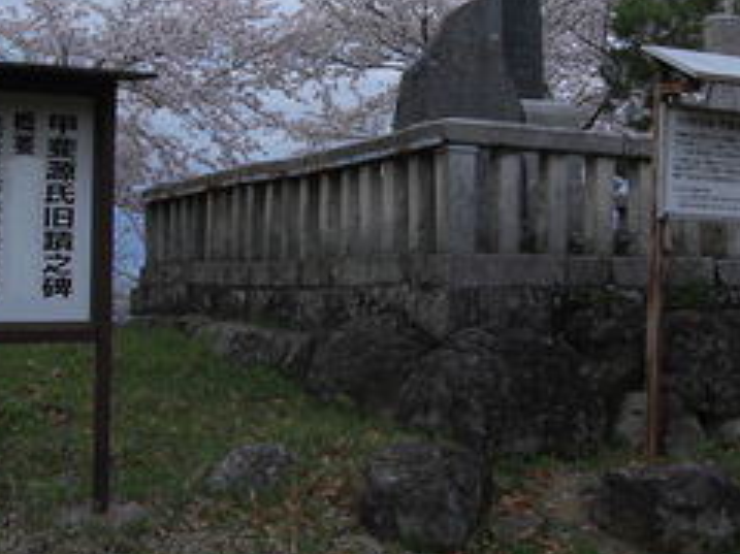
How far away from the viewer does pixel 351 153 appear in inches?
359

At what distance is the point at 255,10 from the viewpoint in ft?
62.0

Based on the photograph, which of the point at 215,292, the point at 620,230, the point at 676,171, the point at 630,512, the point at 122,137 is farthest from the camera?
the point at 122,137

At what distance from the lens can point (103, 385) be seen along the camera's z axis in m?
5.74

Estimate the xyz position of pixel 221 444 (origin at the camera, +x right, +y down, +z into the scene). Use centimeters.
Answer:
(-84, 94, 708)

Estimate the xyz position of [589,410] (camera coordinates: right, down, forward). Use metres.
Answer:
(1.37, 0.81, 7.66)

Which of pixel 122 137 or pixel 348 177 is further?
pixel 122 137

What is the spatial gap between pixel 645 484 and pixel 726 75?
2.54 meters

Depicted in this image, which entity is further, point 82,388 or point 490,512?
point 82,388

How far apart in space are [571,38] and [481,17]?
35.8 ft

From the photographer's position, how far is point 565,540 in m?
6.06

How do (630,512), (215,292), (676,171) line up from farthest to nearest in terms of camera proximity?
1. (215,292)
2. (676,171)
3. (630,512)

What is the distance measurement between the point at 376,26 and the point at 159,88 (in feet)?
13.6

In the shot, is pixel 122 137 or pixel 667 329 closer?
pixel 667 329

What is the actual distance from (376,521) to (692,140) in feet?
10.6

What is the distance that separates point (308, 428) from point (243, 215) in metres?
4.40

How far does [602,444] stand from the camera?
774 cm

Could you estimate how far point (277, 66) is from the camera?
18857mm

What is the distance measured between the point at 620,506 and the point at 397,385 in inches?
77.6

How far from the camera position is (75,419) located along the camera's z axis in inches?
300

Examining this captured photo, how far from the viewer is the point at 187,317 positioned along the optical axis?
12.5 meters

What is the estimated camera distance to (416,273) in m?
8.23

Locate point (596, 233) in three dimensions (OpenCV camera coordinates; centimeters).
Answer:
(161, -31, 860)
